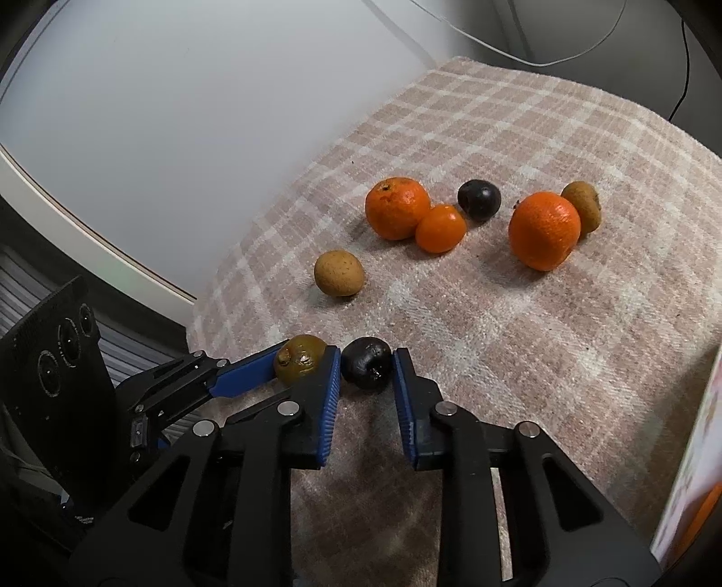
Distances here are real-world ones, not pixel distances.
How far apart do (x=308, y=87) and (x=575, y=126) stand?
0.833ft

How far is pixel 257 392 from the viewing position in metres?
0.16

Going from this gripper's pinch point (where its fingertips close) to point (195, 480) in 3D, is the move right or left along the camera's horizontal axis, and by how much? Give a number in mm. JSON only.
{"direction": "left", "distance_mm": 41}

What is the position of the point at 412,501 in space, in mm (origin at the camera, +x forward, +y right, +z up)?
(93, 21, -94)

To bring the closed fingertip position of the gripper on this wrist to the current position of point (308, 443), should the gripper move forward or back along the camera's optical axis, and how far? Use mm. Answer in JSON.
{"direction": "back", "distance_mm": 63}

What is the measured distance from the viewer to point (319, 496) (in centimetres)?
11.2

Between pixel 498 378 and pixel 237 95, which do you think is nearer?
pixel 498 378

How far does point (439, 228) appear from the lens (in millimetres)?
140

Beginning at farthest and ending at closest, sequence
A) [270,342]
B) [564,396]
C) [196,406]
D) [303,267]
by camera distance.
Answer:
[303,267], [270,342], [196,406], [564,396]

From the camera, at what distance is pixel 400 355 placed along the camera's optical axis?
11.2 centimetres

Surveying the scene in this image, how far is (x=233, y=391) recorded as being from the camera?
13.9 centimetres

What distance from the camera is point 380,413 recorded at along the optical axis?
122mm

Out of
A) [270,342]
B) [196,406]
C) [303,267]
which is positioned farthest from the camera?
[303,267]

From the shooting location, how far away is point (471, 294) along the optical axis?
0.13 meters

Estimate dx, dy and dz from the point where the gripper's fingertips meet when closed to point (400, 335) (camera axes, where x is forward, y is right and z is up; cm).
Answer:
(0.9, 1.8, 1.2)

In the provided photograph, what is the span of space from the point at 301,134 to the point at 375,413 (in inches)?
10.83

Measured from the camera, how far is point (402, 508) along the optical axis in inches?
3.64

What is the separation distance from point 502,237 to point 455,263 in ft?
0.10

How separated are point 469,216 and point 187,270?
0.31m

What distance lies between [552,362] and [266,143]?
0.990ft

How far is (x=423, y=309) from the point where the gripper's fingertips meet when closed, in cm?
3.9

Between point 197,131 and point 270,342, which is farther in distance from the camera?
point 197,131

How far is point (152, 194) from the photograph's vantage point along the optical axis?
217mm

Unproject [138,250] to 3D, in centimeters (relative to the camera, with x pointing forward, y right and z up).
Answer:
(24.0, -25.7, 4.0)

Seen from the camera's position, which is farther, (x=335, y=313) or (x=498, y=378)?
(x=335, y=313)

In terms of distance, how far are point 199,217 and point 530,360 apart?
318mm

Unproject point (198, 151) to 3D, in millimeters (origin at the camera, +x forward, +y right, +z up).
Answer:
(220, -165, 135)
